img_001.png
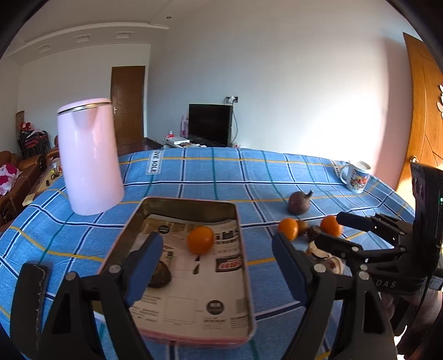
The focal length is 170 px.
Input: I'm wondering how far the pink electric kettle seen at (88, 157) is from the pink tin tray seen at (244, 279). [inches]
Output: 12.1 inches
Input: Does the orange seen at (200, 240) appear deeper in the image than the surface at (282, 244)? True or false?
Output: True
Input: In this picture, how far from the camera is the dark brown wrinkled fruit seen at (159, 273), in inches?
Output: 6.5 inches
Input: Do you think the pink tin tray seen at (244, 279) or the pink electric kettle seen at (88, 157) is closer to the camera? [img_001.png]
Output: The pink tin tray
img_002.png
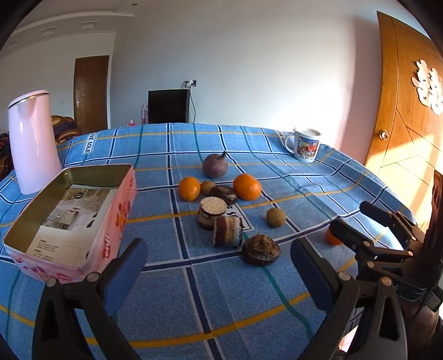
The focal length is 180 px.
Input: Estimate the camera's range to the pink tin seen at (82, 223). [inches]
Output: 7.0 inches
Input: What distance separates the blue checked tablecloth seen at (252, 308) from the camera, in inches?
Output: 4.8 inches
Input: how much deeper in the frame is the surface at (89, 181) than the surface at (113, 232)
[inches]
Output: 3.8 inches
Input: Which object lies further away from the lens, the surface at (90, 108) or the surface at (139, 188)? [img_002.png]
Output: The surface at (90, 108)
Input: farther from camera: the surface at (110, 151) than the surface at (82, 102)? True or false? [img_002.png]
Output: False
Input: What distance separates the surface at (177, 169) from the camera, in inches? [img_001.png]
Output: 16.6 inches
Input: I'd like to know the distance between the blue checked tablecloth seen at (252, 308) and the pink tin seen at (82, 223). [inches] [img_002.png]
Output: 9.2 inches
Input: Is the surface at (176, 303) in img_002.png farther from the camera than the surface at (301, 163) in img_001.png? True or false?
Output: False
